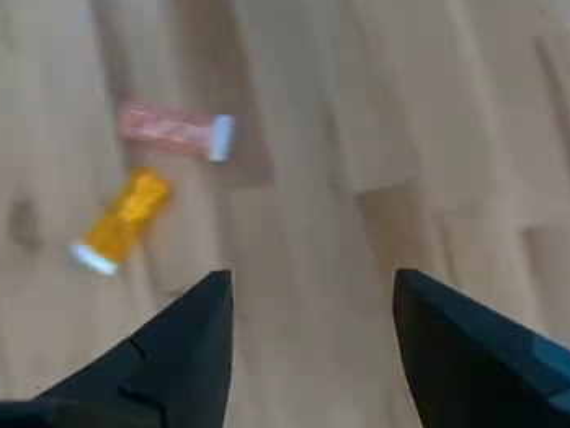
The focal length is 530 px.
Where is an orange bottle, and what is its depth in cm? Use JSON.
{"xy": [103, 247], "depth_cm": 29.3}
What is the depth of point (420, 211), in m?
0.32
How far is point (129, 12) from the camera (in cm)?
32.7
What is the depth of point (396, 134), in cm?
32.2
